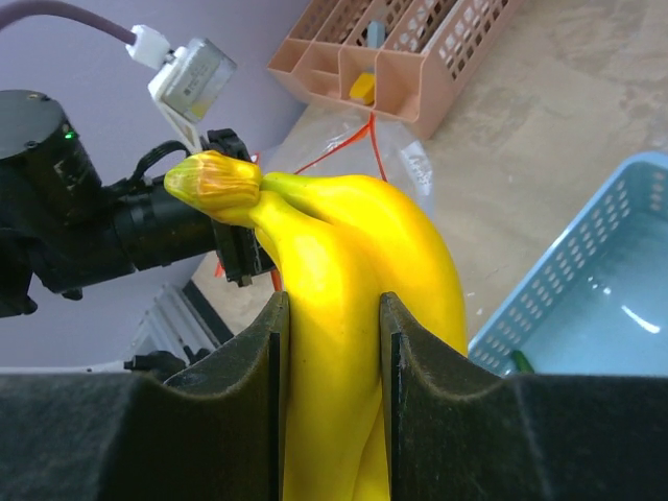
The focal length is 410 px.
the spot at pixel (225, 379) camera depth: 7.3 centimetres.
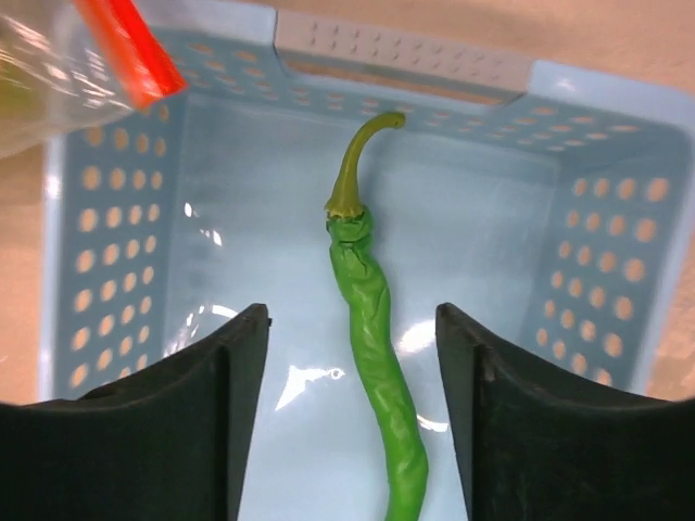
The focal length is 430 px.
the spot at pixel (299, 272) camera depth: 22.2 centimetres.
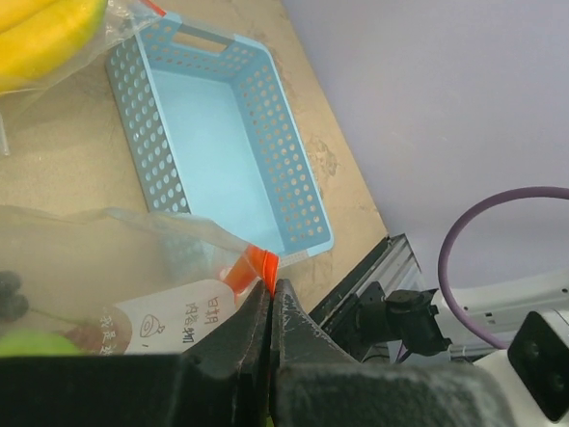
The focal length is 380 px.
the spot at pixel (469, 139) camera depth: 69.9 centimetres.
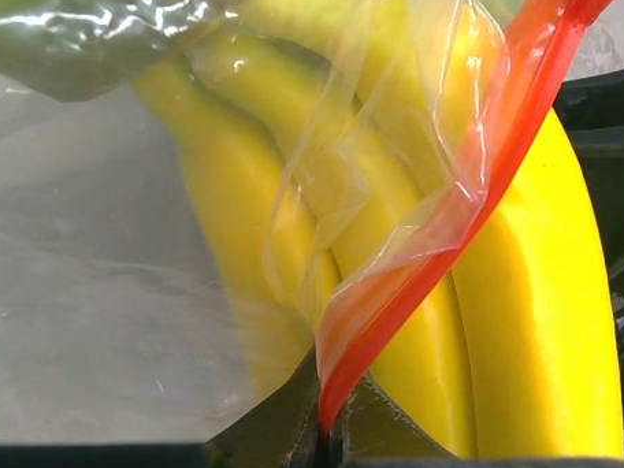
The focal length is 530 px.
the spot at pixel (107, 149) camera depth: 23.6 centimetres.
